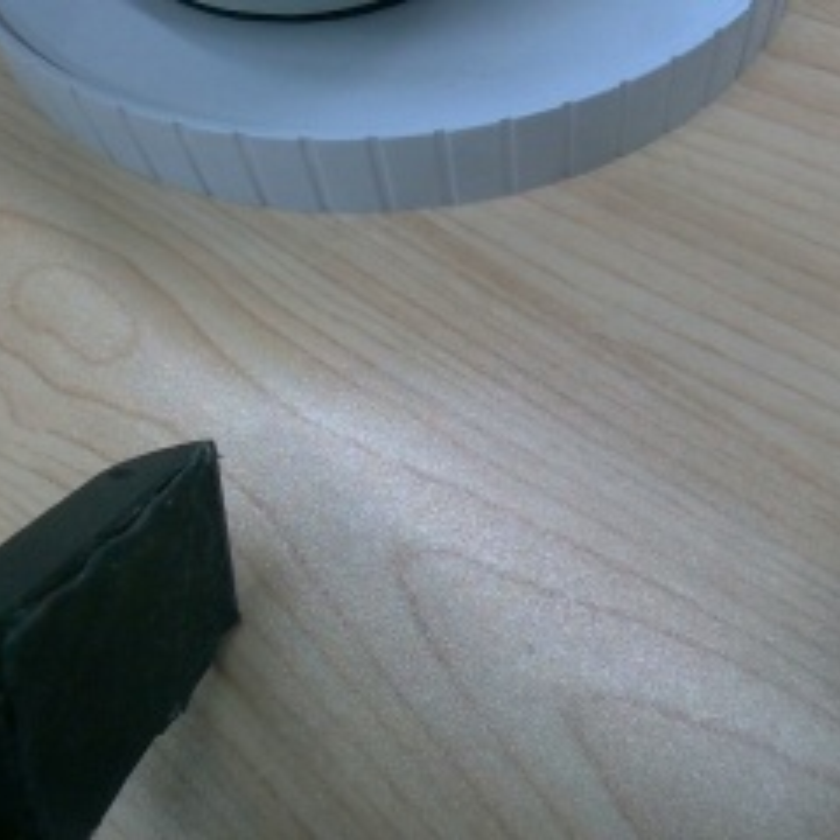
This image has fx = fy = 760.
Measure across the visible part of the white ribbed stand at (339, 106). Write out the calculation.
Real size ≈ 11.6 cm
Edge pixels: (36, 106), (705, 106)
Apparent size = 705 - 36 = 669 px
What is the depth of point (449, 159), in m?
0.12
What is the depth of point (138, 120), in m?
0.12
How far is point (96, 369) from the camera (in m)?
0.11
